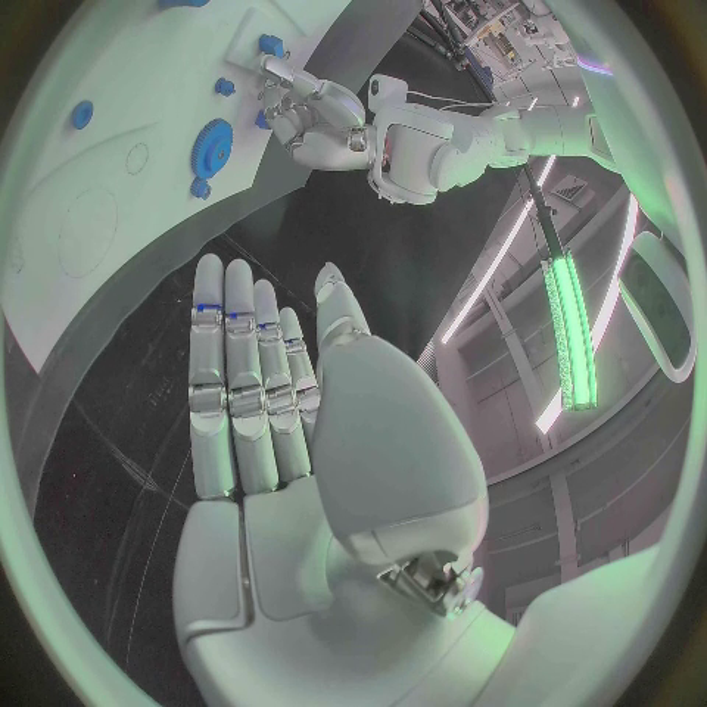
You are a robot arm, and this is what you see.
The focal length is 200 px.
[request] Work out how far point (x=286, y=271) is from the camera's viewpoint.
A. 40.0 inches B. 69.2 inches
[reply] A
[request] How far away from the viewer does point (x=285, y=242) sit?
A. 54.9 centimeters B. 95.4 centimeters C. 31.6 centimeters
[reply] B
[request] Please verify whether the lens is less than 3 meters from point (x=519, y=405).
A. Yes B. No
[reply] A
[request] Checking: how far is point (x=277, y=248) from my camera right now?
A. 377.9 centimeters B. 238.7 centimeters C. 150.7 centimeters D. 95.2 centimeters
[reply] D
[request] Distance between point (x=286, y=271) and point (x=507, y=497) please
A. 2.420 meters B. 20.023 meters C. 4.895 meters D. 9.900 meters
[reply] A
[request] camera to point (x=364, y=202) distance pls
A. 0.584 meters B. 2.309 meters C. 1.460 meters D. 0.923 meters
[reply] D
